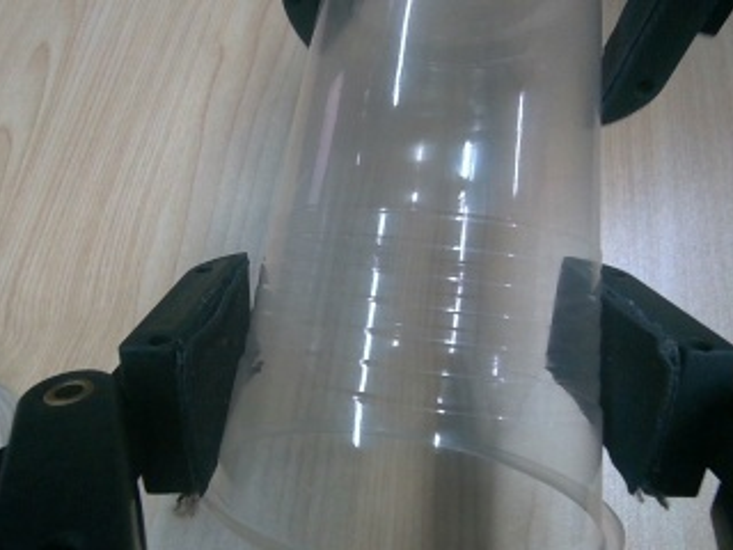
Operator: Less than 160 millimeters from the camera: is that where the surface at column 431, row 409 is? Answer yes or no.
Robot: Yes.
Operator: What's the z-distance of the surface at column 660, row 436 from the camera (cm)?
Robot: 6.8 centimeters.
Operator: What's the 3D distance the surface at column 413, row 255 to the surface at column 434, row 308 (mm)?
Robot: 8 millimeters.
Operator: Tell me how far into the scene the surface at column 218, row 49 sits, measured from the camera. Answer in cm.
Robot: 21.8 centimeters.
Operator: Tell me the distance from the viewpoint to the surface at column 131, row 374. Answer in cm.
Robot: 7.0 centimeters.
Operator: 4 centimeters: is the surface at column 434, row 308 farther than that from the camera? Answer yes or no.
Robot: Yes.
